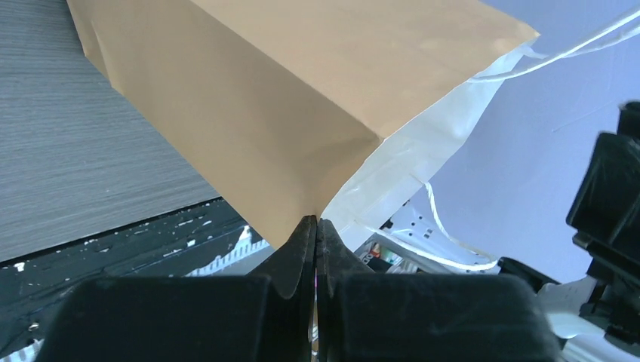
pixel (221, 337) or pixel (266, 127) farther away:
pixel (266, 127)
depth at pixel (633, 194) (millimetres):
173
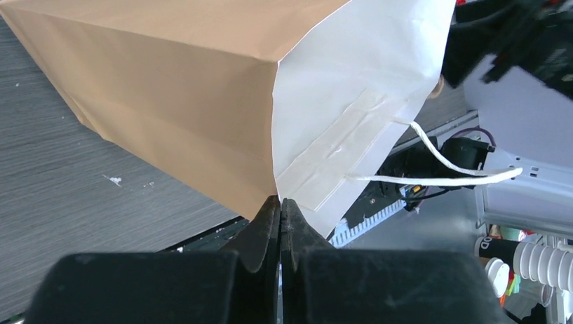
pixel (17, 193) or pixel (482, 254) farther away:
pixel (482, 254)
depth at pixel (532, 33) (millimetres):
263
